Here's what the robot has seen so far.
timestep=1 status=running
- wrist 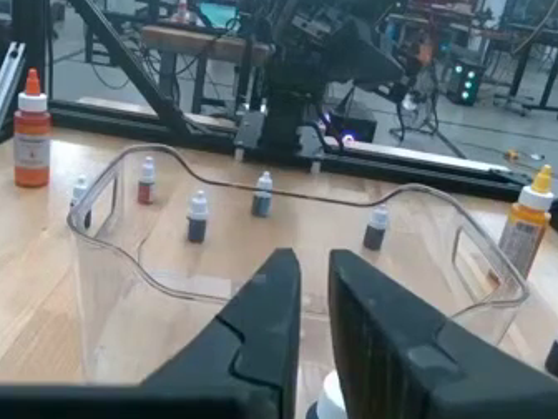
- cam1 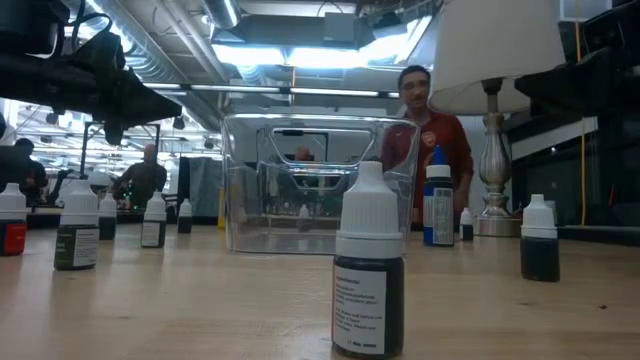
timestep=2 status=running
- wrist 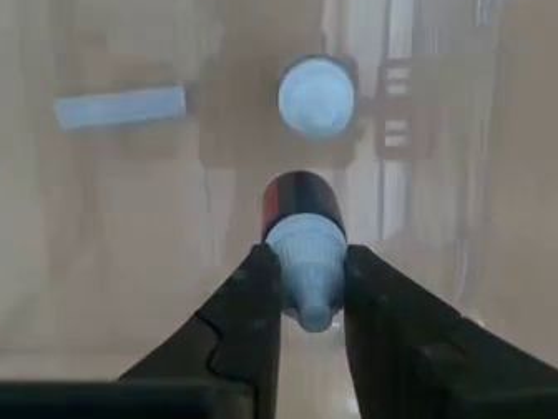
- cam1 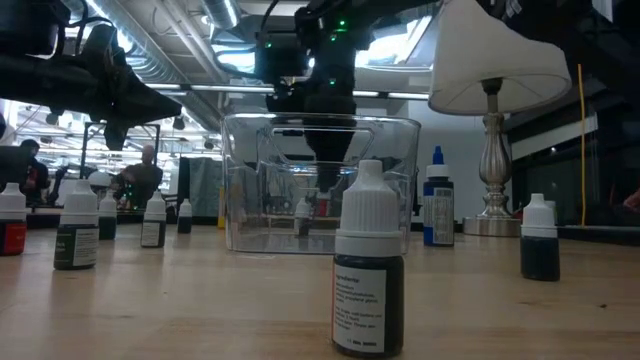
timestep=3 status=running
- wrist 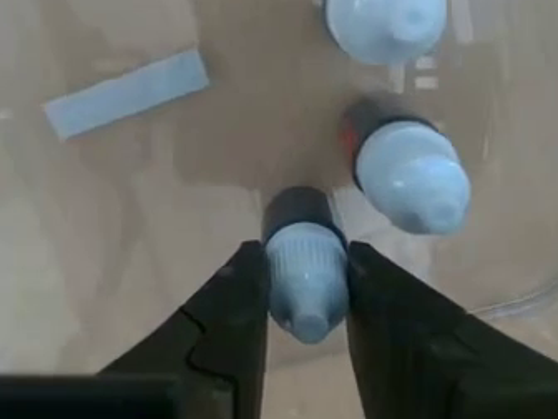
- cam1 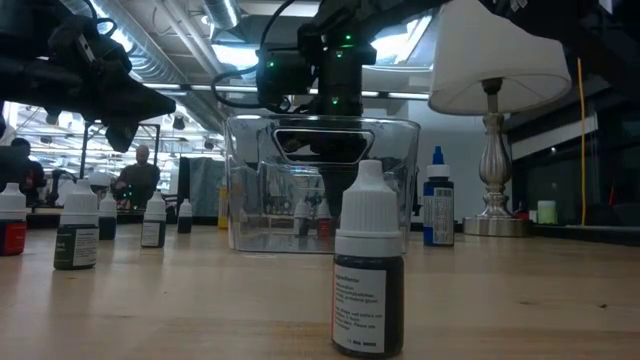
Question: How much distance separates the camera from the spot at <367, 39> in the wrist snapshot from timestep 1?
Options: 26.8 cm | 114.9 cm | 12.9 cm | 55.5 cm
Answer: 55.5 cm

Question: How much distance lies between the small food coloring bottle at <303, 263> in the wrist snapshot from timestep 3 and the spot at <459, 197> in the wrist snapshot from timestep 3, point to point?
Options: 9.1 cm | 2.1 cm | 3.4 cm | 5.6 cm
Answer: 3.4 cm

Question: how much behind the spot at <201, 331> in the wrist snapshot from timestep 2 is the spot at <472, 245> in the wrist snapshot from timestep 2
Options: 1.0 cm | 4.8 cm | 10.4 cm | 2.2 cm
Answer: 10.4 cm

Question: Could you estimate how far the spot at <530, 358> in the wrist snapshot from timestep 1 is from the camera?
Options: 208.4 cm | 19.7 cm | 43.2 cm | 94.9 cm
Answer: 43.2 cm

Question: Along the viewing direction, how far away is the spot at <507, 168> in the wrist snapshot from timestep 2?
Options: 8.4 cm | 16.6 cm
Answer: 16.6 cm

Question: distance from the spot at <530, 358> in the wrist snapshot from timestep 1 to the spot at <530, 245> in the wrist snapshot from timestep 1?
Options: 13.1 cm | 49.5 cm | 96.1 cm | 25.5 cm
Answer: 13.1 cm

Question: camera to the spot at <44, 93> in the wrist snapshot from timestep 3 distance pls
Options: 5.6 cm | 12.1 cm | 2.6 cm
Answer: 12.1 cm

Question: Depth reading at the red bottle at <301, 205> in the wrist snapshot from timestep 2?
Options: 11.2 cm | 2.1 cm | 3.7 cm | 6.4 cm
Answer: 11.2 cm

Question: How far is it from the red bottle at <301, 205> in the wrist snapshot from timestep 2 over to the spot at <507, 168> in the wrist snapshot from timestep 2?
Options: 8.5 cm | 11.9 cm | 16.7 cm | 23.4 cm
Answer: 8.5 cm

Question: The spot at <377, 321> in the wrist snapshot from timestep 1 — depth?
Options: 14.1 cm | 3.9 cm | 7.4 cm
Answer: 7.4 cm

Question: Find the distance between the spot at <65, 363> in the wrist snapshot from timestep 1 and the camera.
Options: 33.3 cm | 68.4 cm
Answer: 33.3 cm

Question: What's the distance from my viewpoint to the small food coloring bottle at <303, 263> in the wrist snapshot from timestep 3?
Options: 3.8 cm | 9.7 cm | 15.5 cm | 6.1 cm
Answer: 9.7 cm

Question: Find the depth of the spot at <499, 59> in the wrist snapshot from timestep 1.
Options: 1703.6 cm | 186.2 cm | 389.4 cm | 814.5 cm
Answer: 389.4 cm

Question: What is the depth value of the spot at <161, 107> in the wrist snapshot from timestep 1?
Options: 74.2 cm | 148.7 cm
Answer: 74.2 cm

